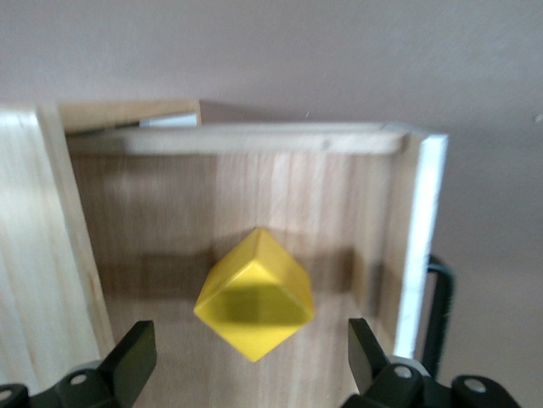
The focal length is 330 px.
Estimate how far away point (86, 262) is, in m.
0.149
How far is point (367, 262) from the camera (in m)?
0.189
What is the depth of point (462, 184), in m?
0.318
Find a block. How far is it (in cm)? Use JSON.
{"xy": [254, 292], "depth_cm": 16.8}
